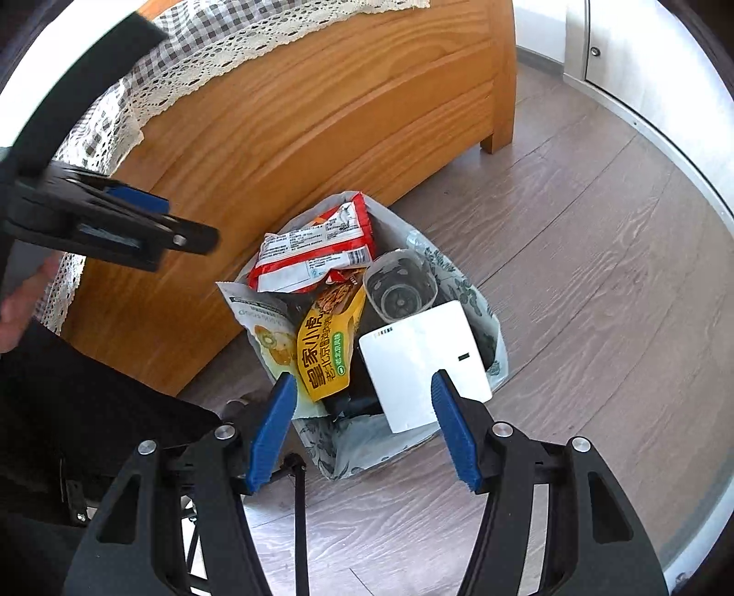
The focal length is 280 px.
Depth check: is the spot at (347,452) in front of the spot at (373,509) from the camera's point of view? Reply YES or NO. YES
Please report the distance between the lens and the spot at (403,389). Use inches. It's about 6.8 inches away.
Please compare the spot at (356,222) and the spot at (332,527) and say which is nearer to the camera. The spot at (356,222), I think.
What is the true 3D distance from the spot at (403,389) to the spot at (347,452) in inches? I'd say 3.8 inches.
